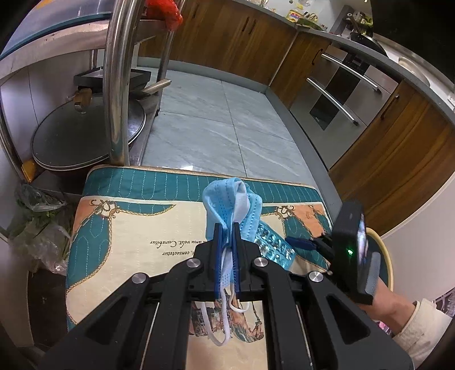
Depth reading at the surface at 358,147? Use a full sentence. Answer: The range from the camera to the surface at 358,147 is 60.5 centimetres.
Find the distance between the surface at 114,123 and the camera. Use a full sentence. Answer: The depth of the surface at 114,123 is 19.9 centimetres.
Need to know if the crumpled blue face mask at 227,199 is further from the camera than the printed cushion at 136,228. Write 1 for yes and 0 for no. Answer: 0
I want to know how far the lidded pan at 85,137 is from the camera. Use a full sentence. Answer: Relative to the camera, the lidded pan at 85,137 sits at a depth of 27.3 centimetres.
